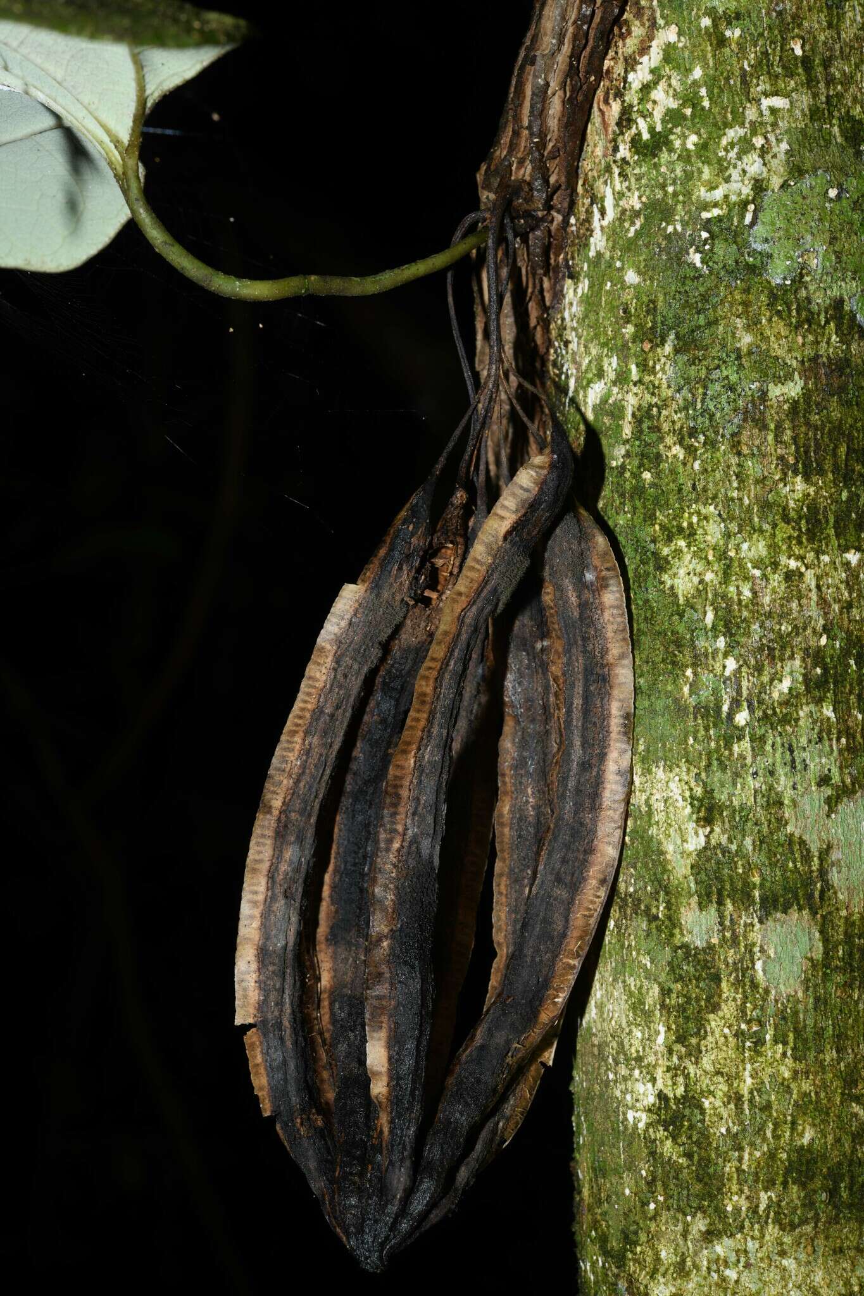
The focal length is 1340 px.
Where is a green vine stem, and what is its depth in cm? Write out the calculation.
Location: (261, 284)
Edges: (123, 196), (444, 268)
Size in pixels = sqrt((444 - 123)^2 + (268 - 196)^2) = 329 px
Actual size ≈ 4.0 cm
Depth = focal length * actual size / size in pixels = 1340 * 4.0 / 329 = 16.3 cm
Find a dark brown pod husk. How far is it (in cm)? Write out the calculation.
Location: (414, 828)
Edges: (352, 1248), (500, 206)
Size in pixels = sqrt((500 - 352)^2 + (1248 - 206)^2) = 1052 px
Actual size ≈ 13.3 cm
Depth = focal length * actual size / size in pixels = 1340 * 13.3 / 1052 = 16.9 cm
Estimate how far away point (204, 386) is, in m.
0.206
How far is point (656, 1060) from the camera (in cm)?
16.3
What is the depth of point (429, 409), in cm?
22.7
